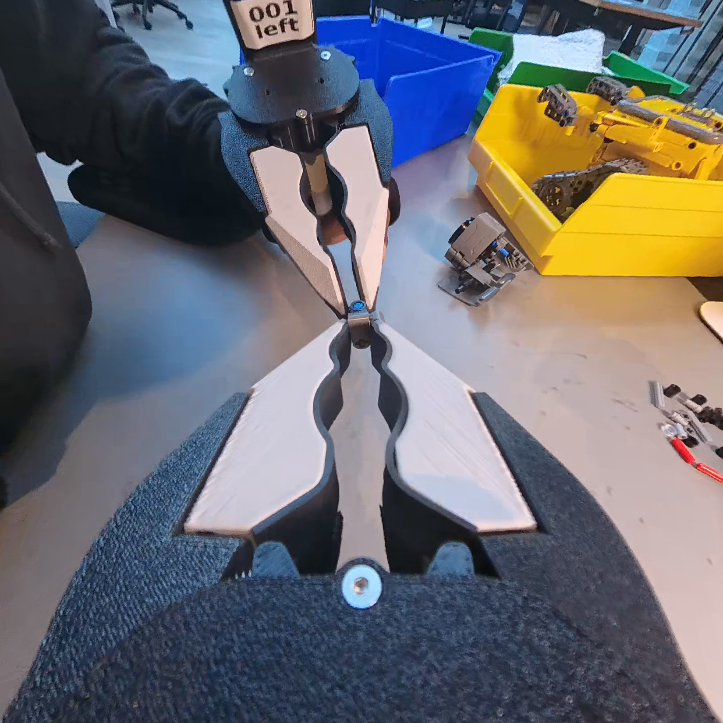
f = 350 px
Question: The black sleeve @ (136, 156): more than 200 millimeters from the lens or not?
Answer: yes

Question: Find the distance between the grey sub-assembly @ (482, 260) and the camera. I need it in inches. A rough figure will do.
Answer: about 13 inches

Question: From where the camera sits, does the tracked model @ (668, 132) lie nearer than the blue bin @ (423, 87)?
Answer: yes

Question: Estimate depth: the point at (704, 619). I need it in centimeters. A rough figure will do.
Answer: about 17 centimeters

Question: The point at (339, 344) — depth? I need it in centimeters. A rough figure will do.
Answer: about 12 centimeters

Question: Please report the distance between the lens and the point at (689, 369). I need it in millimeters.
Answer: about 283 millimeters

